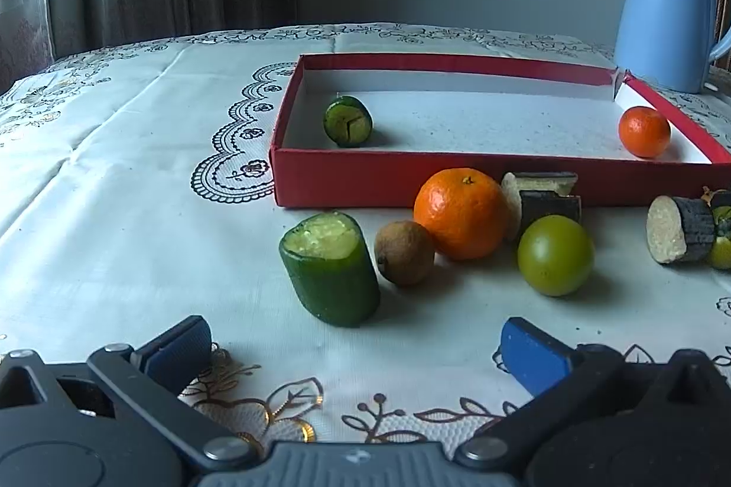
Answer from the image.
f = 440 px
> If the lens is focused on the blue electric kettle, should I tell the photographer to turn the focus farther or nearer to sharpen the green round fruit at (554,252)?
Nearer.
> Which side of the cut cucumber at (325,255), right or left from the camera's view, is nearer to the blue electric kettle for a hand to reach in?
Right.
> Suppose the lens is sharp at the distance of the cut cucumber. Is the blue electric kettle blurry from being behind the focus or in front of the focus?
Behind the focus.
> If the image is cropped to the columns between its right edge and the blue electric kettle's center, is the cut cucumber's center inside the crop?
No.
